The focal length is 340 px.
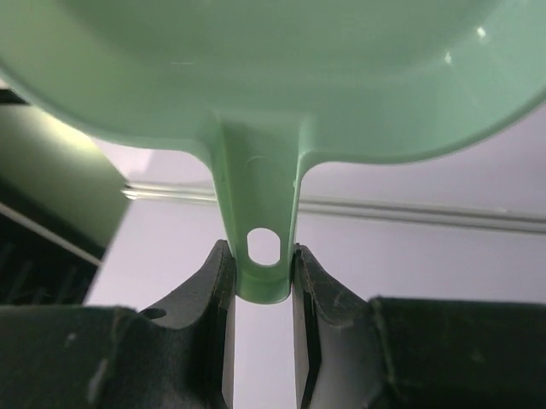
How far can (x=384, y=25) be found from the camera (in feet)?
0.303

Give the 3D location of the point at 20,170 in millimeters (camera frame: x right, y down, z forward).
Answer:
(-890, -125, 1166)

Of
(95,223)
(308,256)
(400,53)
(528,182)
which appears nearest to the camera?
(400,53)

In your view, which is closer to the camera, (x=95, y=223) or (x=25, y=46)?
(x=25, y=46)

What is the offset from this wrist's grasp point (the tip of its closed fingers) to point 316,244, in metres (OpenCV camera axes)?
(0.087, 0.058, 0.513)

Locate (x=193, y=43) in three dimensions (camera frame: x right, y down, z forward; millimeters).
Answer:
(-25, -50, 102)

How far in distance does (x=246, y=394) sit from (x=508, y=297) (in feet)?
1.538

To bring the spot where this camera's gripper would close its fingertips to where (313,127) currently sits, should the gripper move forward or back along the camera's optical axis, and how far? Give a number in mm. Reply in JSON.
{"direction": "back", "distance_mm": 53}

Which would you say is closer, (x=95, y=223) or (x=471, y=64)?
(x=471, y=64)

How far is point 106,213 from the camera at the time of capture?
1322 mm

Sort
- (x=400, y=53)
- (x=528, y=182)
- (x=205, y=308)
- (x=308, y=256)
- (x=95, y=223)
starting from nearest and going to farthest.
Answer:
(x=205, y=308), (x=400, y=53), (x=308, y=256), (x=528, y=182), (x=95, y=223)

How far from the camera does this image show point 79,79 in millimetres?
95

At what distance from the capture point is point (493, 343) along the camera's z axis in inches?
1.25

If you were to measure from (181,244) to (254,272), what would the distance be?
1.987 ft

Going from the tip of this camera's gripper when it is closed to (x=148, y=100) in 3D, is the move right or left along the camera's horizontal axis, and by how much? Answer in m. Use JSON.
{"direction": "left", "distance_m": 0.035}

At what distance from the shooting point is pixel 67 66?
0.307 feet

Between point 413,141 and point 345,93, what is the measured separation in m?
0.027

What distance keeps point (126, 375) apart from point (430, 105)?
9.4 cm

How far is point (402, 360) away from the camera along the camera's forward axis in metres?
0.032

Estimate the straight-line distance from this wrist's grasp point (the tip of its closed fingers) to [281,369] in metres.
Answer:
0.481

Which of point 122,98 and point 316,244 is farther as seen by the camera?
point 316,244

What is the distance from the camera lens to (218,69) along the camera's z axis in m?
0.106

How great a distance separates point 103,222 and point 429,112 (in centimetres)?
149.1

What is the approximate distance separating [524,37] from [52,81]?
0.120m

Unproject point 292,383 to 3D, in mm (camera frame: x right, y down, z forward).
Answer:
(30, 289, 545)

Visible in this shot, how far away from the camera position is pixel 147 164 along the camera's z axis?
0.700 metres

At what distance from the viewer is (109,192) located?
1.191 m
